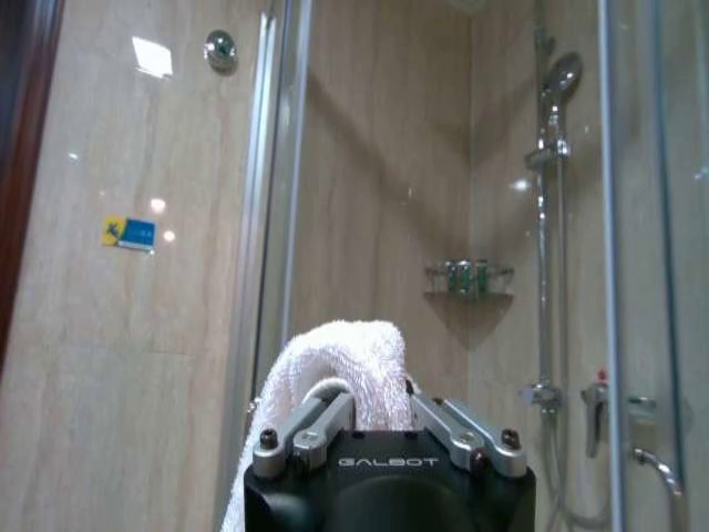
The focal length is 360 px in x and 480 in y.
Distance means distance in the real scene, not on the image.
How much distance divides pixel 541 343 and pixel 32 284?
134.6 centimetres

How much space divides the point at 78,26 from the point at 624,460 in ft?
4.50

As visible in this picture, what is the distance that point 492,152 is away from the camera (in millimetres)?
1354

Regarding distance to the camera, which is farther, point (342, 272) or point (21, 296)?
point (342, 272)

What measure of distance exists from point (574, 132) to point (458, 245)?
480 mm

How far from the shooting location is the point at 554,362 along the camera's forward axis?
1024mm

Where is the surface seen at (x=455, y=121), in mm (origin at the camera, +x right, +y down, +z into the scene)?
(381, -453, 1449)

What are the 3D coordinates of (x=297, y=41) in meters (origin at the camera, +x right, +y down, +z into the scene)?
(-0.129, -0.352, 0.735)

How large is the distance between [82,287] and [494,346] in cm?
122.6

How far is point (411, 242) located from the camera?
1.31m

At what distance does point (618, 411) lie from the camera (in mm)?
430

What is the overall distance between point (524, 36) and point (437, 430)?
140.6cm

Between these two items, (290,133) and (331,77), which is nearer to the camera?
(290,133)

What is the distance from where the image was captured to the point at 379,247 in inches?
49.63

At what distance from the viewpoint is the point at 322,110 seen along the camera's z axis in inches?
48.12

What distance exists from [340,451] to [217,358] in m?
0.97

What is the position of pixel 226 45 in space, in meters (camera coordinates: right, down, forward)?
(-0.408, -0.516, 1.093)

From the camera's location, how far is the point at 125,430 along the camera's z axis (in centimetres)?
91.3

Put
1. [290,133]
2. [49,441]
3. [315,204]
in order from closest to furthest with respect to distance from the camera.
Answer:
[290,133] < [49,441] < [315,204]

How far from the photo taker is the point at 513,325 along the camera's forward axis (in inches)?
46.65

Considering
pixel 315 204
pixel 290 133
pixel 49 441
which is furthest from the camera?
pixel 315 204

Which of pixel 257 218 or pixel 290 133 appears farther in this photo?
pixel 257 218

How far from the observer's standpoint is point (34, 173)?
892 mm
